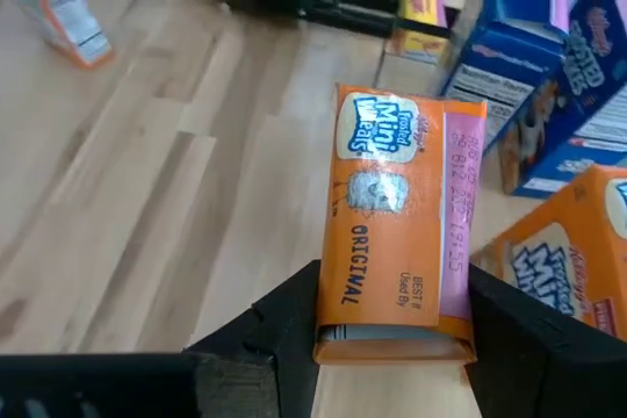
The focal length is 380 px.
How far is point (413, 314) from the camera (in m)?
0.079
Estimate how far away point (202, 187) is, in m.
0.398
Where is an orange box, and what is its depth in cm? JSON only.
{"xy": [393, 302], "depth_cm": 8.0}
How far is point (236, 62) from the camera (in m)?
0.476
